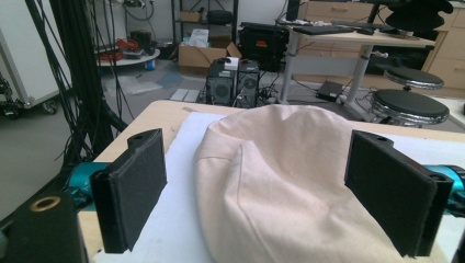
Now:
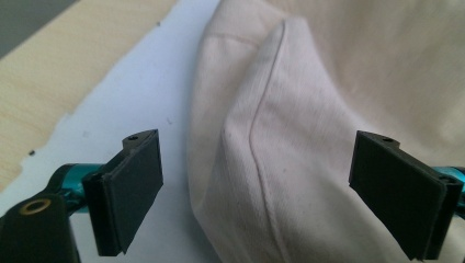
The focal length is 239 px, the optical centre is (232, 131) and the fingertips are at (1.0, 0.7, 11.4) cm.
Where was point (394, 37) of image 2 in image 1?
[300, 141]
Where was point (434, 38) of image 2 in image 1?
[317, 139]
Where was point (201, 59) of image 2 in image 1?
[198, 173]
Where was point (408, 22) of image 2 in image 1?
[303, 133]
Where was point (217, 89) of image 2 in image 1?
[212, 187]
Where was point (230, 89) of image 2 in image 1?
[220, 185]
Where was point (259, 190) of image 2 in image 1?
[247, 222]
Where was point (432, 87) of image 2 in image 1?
[327, 162]
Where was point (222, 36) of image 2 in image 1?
[208, 158]
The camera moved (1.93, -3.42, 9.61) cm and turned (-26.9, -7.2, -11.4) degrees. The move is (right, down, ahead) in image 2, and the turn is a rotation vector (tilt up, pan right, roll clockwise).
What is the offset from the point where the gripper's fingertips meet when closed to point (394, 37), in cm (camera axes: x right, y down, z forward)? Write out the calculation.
Match in image 1: (300, 141)
Lens distortion: small
With the camera's turn undone = (300, 141) rotated by (26.9, 7.2, 11.4) degrees = (350, 40)
Parallax in x = 350 - 394 = -44 px
Pixels from centre = 350 - 232 = 118 px
Depth = (focal length * move right - pixels from centre * move ahead) / parallax = (239 * 1.93 - 118 * 9.61) / (-44) = (461.27 - 1133.98) / (-44) = -672.71 / (-44) = 15.3 cm
Right of the camera = (x - centre x) * depth / focal length = (394 - 232) * 15.3 / 239 = 10.4 cm
Down from the camera = (y - centre y) * depth / focal length = (37 - 131) * 15.3 / 239 = -6.0 cm
Offset = (right, down, depth) - fingertips = (10.4, -6.0, 15.3) - (1.0, 0.7, 11.4) = (9.4, -6.7, 3.9) cm
Would the fingertips close on that exact spot? no
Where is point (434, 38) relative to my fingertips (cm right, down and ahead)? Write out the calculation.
Match in image 1: (317, 139)
Lens distortion: small
With the camera's turn undone = (317, 139) rotated by (26.9, 7.2, 11.4) degrees = (371, 41)
Parallax in x = 371 - 434 = -63 px
Pixels from centre = 371 - 232 = 139 px
Depth = (focal length * move right - pixels from centre * move ahead) / parallax = (239 * 1.93 - 139 * 9.61) / (-63) = (461.27 - 1335.79) / (-63) = -874.52 / (-63) = 13.9 cm
Right of the camera ~ 11.9 cm
Down from the camera ~ -5.5 cm
Offset = (right, down, depth) - fingertips = (11.9, -5.5, 13.9) - (1.0, 0.7, 11.4) = (10.9, -6.2, 2.5) cm
Would the fingertips close on that exact spot? no
